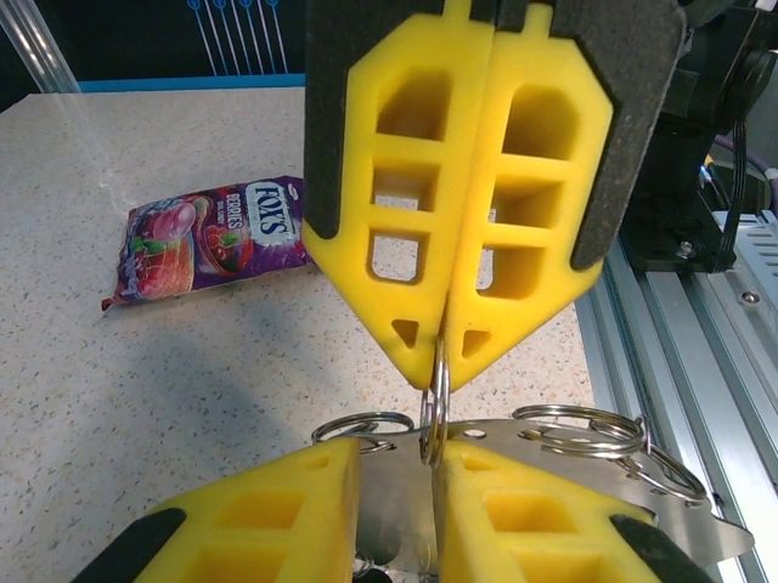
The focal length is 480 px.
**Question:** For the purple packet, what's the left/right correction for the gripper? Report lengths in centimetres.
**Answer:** Left: 15.3 cm

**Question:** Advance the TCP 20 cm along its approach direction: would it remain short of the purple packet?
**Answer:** Yes

